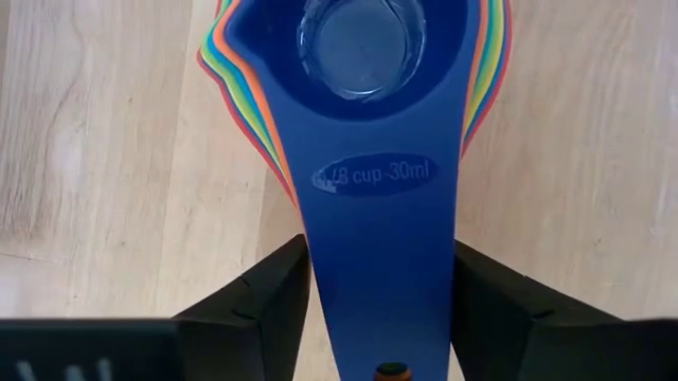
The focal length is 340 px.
the dark blue top handle located at column 317, row 264 side relative to gripper (left/right): left
